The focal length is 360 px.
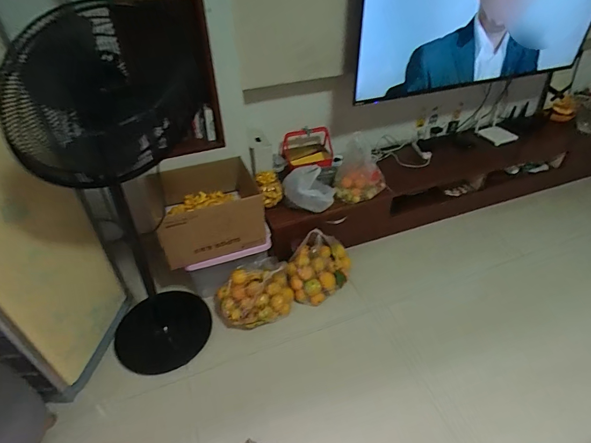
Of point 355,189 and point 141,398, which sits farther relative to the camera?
point 355,189

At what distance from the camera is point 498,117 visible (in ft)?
8.071

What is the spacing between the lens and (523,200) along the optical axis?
220.8 cm

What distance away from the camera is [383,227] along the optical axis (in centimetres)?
187.1

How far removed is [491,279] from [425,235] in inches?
14.49

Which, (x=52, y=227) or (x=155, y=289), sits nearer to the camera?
(x=52, y=227)

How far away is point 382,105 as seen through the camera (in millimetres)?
1753

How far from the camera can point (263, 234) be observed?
1.471m

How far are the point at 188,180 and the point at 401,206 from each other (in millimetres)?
1039

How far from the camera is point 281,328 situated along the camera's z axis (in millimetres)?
1517

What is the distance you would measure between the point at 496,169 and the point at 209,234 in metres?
1.691

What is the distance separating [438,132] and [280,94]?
1187 mm

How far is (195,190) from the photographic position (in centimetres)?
158.8

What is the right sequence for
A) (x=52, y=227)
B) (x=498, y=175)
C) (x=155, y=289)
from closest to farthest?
(x=52, y=227) < (x=155, y=289) < (x=498, y=175)

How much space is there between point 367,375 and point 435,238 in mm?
808

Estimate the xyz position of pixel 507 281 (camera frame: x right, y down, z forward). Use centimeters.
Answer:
(101.4, 28.8, 170.6)

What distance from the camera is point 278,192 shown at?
1.614 metres

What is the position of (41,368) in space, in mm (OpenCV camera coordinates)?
(-821, 474, 1156)

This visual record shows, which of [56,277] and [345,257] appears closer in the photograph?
[56,277]

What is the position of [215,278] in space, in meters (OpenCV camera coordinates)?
(-0.353, 0.251, 1.580)

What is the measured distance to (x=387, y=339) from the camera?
147.1 cm

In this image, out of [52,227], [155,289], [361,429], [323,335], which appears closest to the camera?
[52,227]

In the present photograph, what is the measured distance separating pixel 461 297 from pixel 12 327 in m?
1.653
